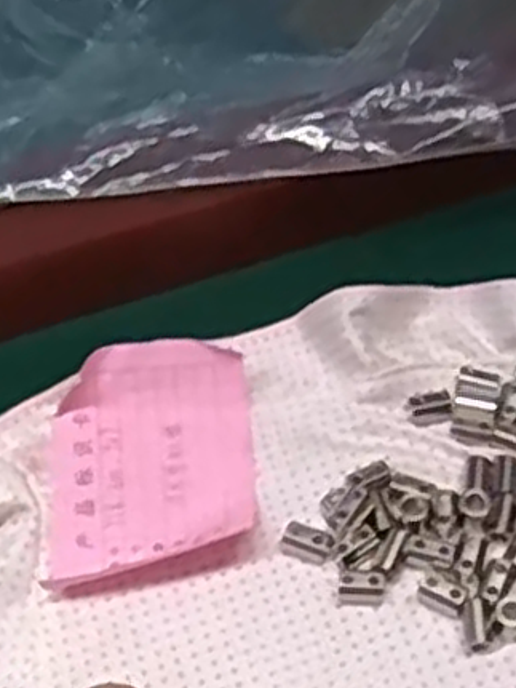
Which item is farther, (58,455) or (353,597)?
(58,455)

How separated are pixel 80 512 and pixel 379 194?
0.506ft

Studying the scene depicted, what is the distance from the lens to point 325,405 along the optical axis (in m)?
0.369

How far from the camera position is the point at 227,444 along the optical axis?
0.360 m

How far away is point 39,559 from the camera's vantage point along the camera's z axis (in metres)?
0.338

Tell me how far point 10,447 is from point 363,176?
15.4cm

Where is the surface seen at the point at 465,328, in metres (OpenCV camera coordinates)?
(0.075, -0.006, 0.378)

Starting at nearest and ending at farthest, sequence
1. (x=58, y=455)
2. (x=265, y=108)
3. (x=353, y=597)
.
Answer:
1. (x=353, y=597)
2. (x=58, y=455)
3. (x=265, y=108)

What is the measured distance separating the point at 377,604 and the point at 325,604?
1.6 centimetres

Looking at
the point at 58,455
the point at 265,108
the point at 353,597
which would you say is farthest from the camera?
the point at 265,108

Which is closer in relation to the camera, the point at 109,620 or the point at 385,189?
the point at 109,620

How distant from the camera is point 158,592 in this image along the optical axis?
33.4 cm

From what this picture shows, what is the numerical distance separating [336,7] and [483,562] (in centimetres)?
24.3

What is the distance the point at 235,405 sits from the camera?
365mm

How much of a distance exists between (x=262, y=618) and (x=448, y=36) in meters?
0.221

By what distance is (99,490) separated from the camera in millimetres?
348

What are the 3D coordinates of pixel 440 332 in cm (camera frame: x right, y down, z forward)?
(6.6, -0.4, 37.9)

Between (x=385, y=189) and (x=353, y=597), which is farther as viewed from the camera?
(x=385, y=189)

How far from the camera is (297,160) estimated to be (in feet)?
1.221

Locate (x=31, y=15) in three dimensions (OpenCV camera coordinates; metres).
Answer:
(-0.098, -0.142, 0.483)

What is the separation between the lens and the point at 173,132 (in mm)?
382

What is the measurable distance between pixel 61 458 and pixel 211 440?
0.049 meters

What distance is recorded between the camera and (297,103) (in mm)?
388
